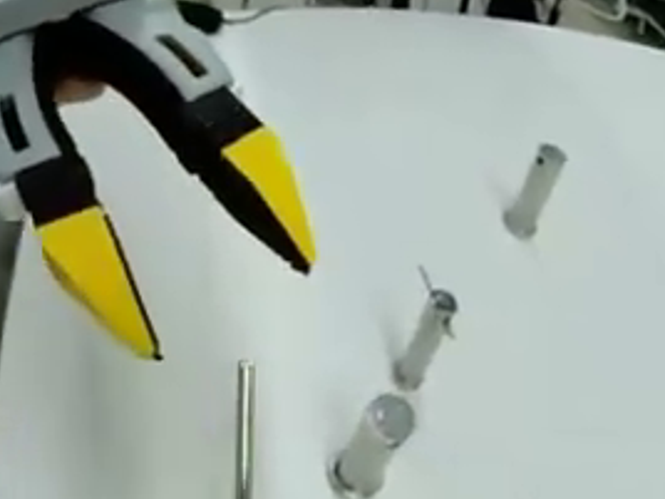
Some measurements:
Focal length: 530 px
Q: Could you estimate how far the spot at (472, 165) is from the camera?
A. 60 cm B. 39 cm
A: B
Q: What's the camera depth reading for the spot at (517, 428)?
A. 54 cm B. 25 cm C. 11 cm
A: B
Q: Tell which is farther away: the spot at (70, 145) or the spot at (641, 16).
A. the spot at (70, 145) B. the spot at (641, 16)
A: B
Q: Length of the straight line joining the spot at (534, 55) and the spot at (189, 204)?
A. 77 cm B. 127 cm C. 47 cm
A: C
